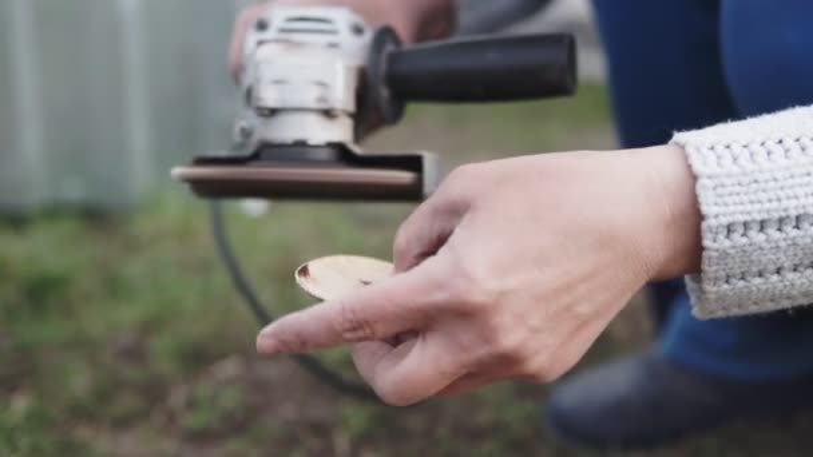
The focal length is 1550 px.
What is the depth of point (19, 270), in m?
1.174
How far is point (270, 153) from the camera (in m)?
0.831
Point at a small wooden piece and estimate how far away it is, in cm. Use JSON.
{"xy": [341, 275], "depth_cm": 71.1}
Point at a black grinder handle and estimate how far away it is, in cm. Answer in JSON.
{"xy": [484, 70], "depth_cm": 84.3}
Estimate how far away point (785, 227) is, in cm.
67.6
